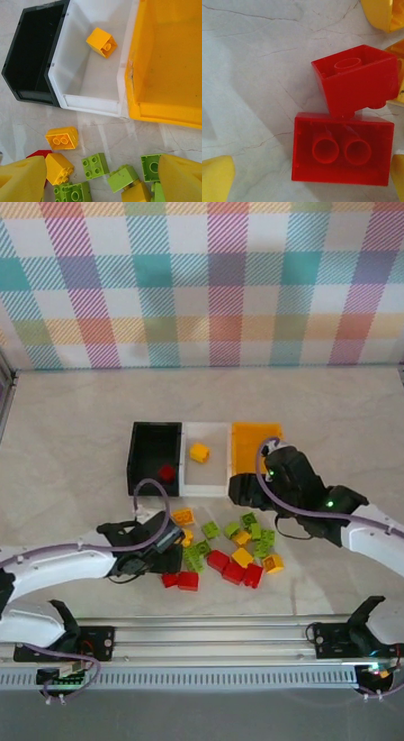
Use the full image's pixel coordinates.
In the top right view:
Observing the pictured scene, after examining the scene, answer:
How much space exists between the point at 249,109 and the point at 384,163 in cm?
8.1

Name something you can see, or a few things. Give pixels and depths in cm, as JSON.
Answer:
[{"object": "upturned red brick", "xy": [342, 149], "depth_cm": 8.2}]

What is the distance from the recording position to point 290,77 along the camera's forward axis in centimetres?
10.0

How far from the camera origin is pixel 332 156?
0.079 meters

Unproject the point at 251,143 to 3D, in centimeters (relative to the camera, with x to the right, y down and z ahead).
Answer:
(-3.2, 2.6, 10.3)

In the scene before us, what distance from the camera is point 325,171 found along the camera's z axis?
8.4cm

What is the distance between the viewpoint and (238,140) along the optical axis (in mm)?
104

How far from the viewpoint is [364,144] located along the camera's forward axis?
3.13 inches

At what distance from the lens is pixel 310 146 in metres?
0.088

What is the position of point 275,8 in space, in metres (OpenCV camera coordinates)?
(-0.016, -0.055, 0.098)

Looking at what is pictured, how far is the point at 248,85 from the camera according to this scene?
102 mm

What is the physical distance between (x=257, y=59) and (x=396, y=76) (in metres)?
0.076

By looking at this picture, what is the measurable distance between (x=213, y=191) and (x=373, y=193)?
9.1 cm

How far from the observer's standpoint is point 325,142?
0.274 feet

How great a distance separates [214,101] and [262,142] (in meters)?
0.038

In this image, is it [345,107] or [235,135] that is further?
[235,135]

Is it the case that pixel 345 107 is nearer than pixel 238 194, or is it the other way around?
pixel 345 107
